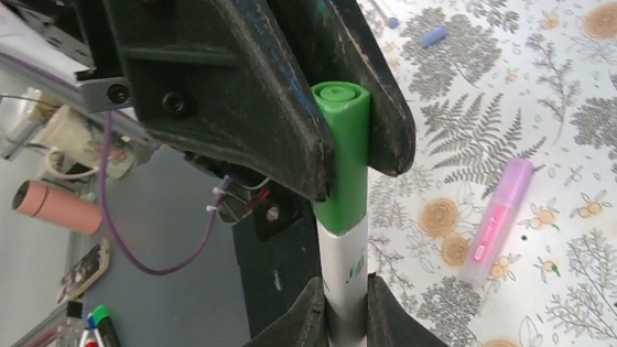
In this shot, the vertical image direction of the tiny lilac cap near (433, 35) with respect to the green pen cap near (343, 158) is up.
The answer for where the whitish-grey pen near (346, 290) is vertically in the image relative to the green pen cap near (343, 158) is down.
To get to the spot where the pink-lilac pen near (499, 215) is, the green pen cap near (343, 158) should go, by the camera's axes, 0.127 m to the right, 0.003 m down and 0.282 m forward.
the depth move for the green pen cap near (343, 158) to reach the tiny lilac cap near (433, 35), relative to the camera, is farther
